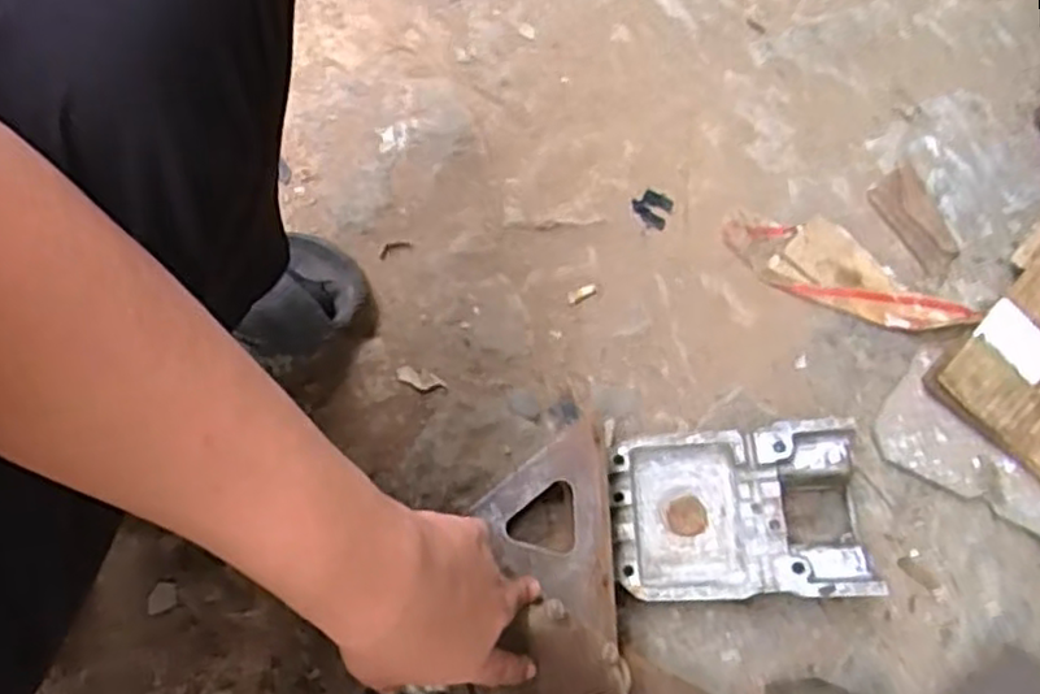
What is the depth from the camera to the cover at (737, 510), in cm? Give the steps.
Opposite edges: (612, 523), (854, 509)
Physical size across the line of sight ≈ 20.7 cm
Size in pixels = √((854 - 612)² + (523 - 509)²) = 242 px
Focal length ≈ 850 px
Depth = focal length · physical size / size in pixels = 850 · 20.7 / 242 = 72.7 cm
